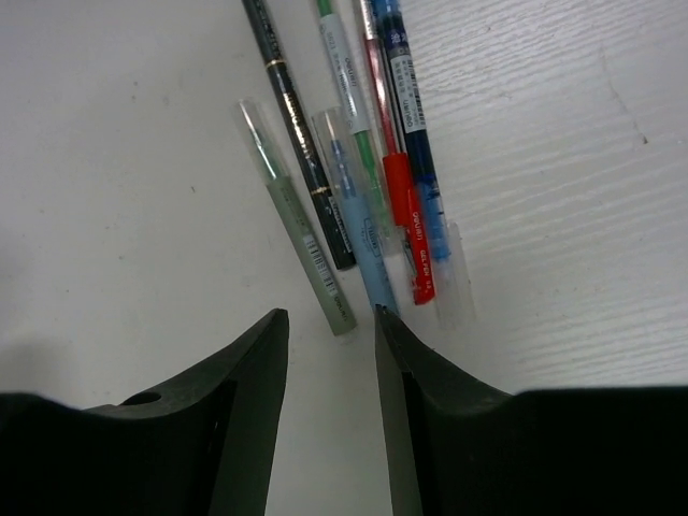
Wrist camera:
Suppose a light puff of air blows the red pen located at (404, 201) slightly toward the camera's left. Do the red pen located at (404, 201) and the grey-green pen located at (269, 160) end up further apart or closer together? Closer together
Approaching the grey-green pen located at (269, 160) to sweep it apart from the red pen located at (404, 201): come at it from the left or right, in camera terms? Right
